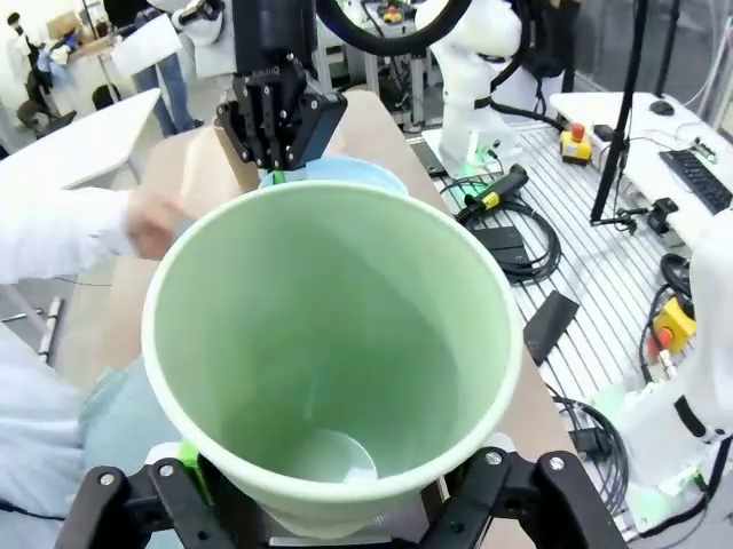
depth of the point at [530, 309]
about 27.4 inches
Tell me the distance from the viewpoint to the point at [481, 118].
about 35.3 inches
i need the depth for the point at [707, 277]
about 11.2 inches
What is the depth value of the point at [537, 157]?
about 38.7 inches
